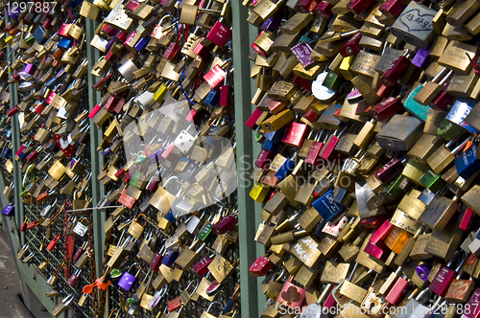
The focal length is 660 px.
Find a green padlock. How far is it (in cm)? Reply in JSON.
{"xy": [417, 105], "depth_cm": 99.4}
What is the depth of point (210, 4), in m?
1.411
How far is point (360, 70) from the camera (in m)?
1.059
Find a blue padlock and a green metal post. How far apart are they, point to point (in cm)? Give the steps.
Blue padlock: at (327, 206), depth ≈ 115.1 cm
Green metal post: at (93, 151), depth ≈ 193.8 cm
Difference in the image plane ≈ 58.9 cm
Depth difference = 193.8 − 115.1 = 78.7 cm
Straight-line distance = √(difference in the image plane² + depth difference²) = √(58.9² + 78.7²) = 98.3 cm
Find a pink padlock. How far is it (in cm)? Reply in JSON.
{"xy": [446, 275], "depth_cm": 99.0}
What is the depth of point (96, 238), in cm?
195.9
